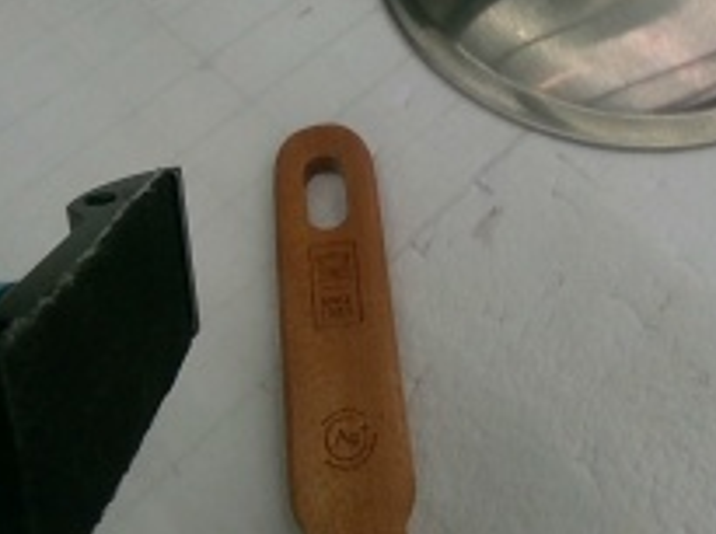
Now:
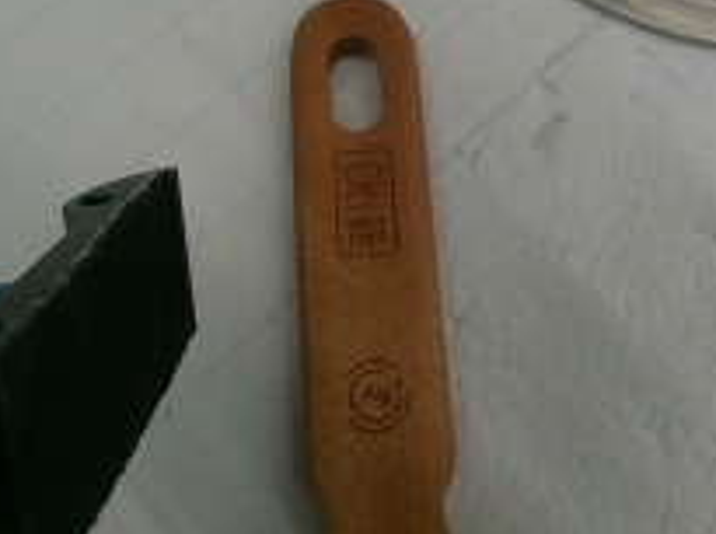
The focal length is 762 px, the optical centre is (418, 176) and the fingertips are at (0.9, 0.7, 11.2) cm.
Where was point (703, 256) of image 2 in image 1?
[619, 317]
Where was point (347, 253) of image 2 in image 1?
[321, 324]
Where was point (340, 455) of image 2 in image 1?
[318, 490]
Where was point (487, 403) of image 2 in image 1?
[443, 447]
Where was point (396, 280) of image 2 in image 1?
[361, 344]
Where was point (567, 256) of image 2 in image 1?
[505, 323]
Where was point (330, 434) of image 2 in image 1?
[309, 473]
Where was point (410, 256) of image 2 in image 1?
[372, 325]
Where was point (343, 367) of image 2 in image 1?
[320, 416]
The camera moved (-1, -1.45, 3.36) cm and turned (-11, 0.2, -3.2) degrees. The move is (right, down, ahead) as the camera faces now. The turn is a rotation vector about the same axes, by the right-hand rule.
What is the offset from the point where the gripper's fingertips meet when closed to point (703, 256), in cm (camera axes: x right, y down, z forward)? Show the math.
In image 1: (619, 317)
Lens distortion: small
With the camera's turn undone = (619, 317) rotated by (11, -0.2, 3.2) degrees = (609, 180)
Parallax in x = 609 - 703 = -94 px
Pixels from centre = 609 - 418 = 191 px
Depth = (focal length * move right - pixels from centre * move ahead) / parallax = (762 * (-1) - 191 * 3.36) / (-94) = (-762 - 641.76) / (-94) = -1403.76 / (-94) = 14.9 cm
Right of the camera = (x - centre x) * depth / focal length = (703 - 418) * 14.9 / 762 = 5.6 cm
Down from the camera = (y - centre y) * depth / focal length = (256 - 176) * 14.9 / 762 = 1.6 cm
From the fingertips = (right, down, depth) - fingertips = (5.6, 1.6, 14.9) - (0.9, 0.7, 11.2) = (4.7, 0.9, 3.7) cm
Between the fingers? no
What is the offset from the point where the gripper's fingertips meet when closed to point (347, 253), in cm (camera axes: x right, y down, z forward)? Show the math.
In image 1: (321, 324)
Lens distortion: small
With the camera's turn undone = (321, 324) rotated by (11, -0.2, 3.2) degrees = (316, 170)
Parallax in y = 170 - 253 = -83 px
Pixels from centre = 170 - 176 = -6 px
Depth = (focal length * move down - pixels from centre * move ahead) / parallax = (762 * (-1.45) - (-6) * 3.36) / (-83) = (-1104.9 - (-20.16)) / (-83) = -1084.74 / (-83) = 13.1 cm
Right of the camera = (x - centre x) * depth / focal length = (347 - 418) * 13.1 / 762 = -1.2 cm
Down from the camera = (y - centre y) * depth / focal length = (253 - 176) * 13.1 / 762 = 1.3 cm
From the fingertips = (right, down, depth) - fingertips = (-1.2, 1.3, 13.1) - (0.9, 0.7, 11.2) = (-2.1, 0.6, 1.9) cm
Between the fingers? maybe
